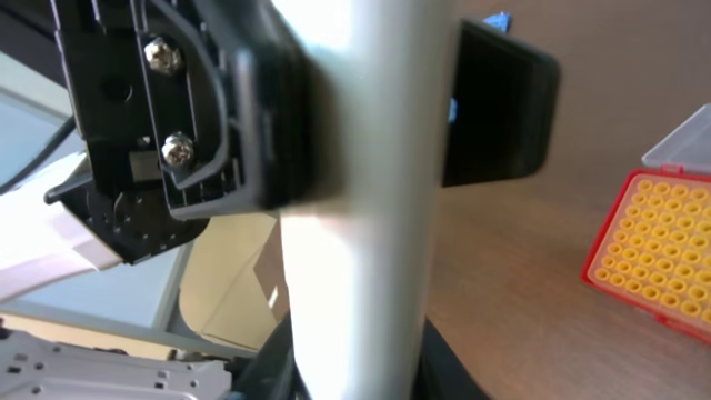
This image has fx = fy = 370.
[request] What distance lies between the tip box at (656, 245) and the tips of the gripper? Answer in meters.
[reply] It's 0.222 m.
[request] Report the pipette's offset above or below the gripper's aim line in the gripper frame. Answer in meters.
[reply] Around 0.051 m up, I think.
